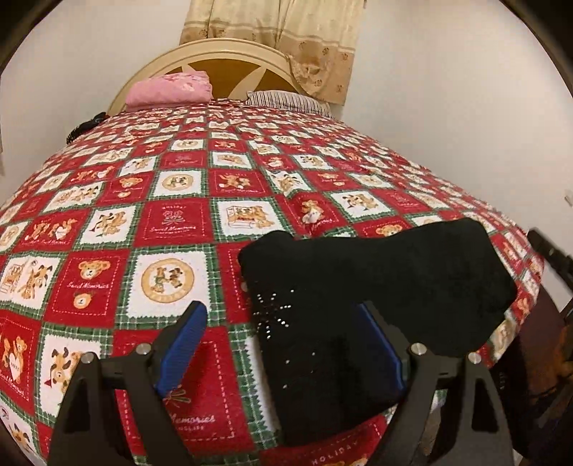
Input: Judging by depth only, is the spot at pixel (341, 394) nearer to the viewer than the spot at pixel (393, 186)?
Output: Yes
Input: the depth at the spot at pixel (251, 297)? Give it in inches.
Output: 6.5 inches
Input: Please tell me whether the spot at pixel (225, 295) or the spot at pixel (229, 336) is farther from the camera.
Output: The spot at pixel (225, 295)
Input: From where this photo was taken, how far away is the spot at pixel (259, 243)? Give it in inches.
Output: 7.7 inches
